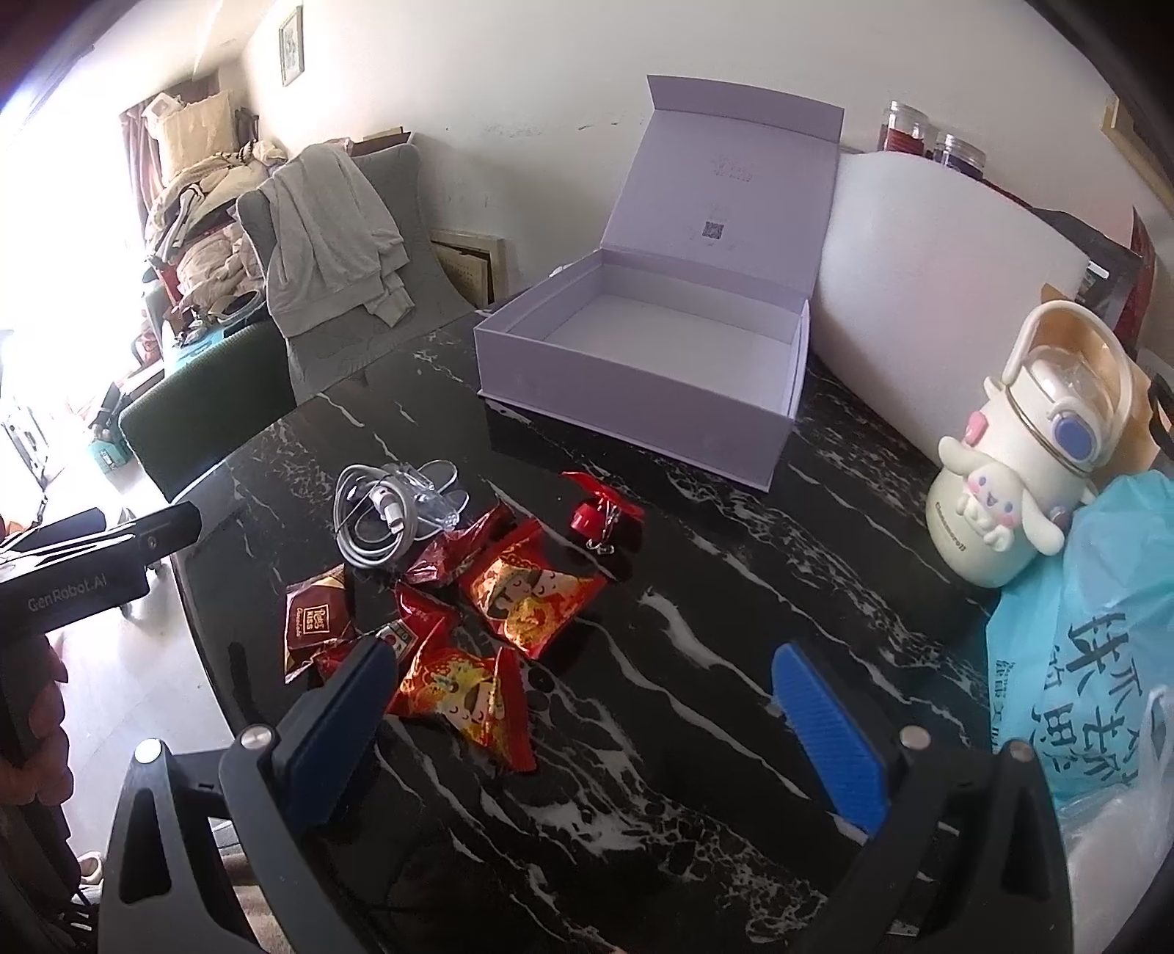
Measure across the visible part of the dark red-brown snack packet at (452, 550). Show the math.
True size: about 6.3 cm
Endpoints: (417, 583), (503, 503)
Apparent size = sqrt((503 - 417)^2 + (583 - 503)^2) = 117 px
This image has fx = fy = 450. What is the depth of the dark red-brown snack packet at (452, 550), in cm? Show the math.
Depth = focal length * true size / apparent size = 450 * 6.3 / 117 = 24.2 cm
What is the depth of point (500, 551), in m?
0.23
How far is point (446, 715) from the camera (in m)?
0.16
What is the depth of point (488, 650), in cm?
21.4
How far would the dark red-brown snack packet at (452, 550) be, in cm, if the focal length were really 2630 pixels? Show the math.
Depth = focal length * true size / apparent size = 2630 * 6.3 / 117 = 141.6 cm
